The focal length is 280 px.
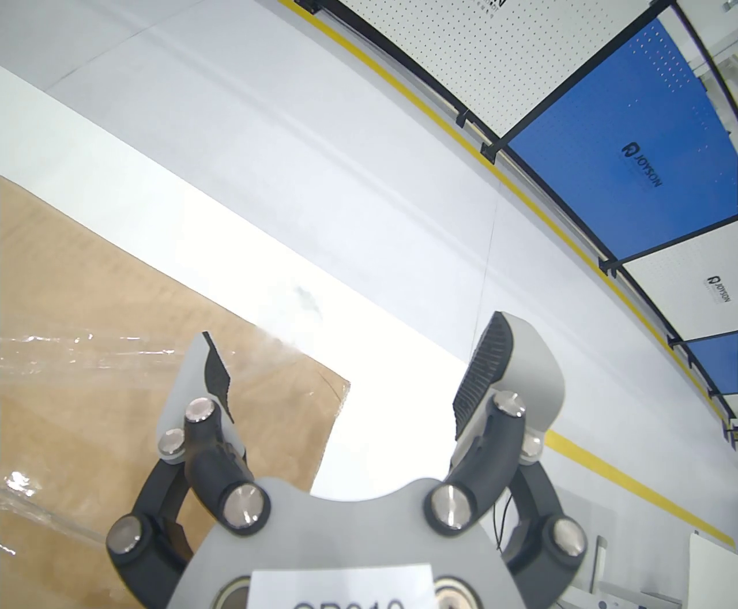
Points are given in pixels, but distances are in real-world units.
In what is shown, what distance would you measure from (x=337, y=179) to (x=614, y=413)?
7.425ft

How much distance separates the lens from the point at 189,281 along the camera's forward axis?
0.308 meters

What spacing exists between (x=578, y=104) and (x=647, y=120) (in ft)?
1.301

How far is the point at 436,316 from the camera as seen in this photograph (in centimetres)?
126.5

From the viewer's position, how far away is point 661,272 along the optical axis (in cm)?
214.5

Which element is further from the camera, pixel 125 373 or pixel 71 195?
pixel 71 195

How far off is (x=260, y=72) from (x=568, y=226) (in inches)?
94.61

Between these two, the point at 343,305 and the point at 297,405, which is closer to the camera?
the point at 297,405

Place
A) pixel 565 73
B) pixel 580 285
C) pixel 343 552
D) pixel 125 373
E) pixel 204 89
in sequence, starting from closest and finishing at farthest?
pixel 343 552 < pixel 125 373 < pixel 204 89 < pixel 565 73 < pixel 580 285

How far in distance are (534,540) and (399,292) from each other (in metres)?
1.153

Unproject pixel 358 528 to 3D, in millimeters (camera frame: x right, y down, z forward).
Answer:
(-1, 44, 55)

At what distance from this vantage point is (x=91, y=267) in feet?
0.471

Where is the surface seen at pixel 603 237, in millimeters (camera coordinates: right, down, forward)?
(1937, -574, 2131)

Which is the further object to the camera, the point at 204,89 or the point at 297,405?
the point at 204,89

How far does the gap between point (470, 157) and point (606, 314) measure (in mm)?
1634

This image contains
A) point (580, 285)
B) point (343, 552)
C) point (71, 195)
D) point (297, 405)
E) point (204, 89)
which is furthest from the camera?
point (580, 285)

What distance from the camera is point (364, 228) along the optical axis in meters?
1.213

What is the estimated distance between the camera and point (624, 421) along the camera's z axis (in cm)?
180.8

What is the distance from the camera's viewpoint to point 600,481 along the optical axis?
1.450m

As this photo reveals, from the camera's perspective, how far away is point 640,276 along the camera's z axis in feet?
7.427

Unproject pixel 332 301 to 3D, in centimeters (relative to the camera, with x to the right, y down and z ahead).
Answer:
(-4.3, -0.7, 37.9)

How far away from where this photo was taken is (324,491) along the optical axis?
0.318 meters

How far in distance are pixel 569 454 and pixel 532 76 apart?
2.125m
